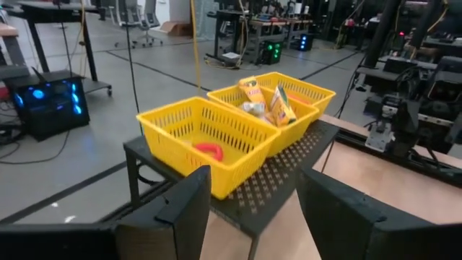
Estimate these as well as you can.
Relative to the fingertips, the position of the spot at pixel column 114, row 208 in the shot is lower.
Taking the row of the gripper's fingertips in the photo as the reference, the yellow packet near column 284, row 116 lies above it.
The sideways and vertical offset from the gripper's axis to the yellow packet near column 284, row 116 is 0.06 m to the right and 0.04 m down.
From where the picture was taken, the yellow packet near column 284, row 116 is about 0.34 m away.
